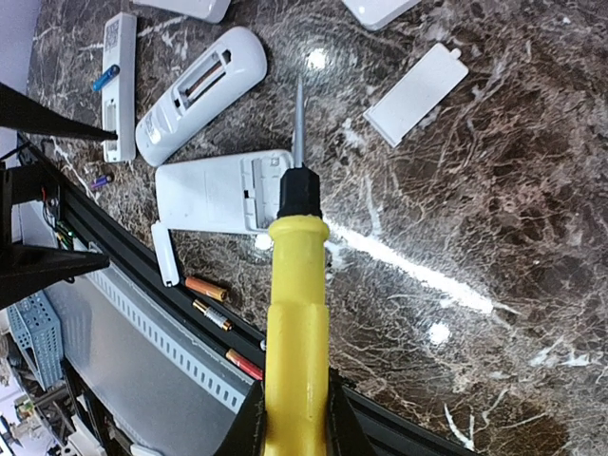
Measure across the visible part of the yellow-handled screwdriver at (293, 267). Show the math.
Actual size ≈ 1.5 cm
Endpoints: (272, 267), (323, 268)
Apparent size = √((323 − 272)² + (268 − 267)²) = 51 px
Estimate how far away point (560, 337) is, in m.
0.146
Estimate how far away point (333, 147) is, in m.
0.193
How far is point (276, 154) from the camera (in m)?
0.196
